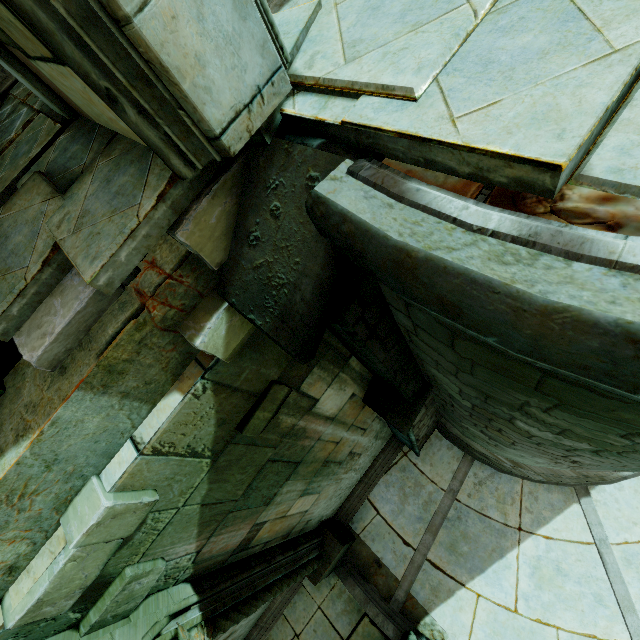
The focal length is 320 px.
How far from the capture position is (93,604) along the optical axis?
2803 millimetres

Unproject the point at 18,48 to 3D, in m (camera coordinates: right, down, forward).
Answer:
(-1.80, -1.62, 1.91)

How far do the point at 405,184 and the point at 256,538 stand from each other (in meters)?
5.47

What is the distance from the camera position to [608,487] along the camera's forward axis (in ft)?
21.1

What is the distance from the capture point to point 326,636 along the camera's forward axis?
717 cm

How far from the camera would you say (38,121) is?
2961 mm

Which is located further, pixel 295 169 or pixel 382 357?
pixel 382 357

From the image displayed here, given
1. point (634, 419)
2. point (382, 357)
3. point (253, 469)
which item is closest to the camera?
point (634, 419)

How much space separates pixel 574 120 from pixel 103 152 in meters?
2.59

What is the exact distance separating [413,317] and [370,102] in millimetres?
1315

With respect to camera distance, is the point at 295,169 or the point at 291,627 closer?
the point at 295,169

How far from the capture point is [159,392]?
7.79 feet

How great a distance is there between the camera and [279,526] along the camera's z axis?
5.37m

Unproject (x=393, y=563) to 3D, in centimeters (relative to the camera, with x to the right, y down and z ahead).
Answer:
(168, 556, 730)

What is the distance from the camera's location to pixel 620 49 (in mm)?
992

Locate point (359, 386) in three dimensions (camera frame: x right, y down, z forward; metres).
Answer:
(0.59, 1.00, 4.81)

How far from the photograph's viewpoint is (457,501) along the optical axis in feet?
23.9

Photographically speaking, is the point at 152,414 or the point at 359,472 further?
the point at 359,472

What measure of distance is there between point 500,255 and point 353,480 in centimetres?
776

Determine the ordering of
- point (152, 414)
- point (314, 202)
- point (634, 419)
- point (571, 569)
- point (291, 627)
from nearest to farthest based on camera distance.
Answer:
point (314, 202), point (634, 419), point (152, 414), point (571, 569), point (291, 627)

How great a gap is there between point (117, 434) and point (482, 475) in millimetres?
7687

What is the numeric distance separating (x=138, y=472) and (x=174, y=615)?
2.33m

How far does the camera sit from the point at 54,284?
2047mm
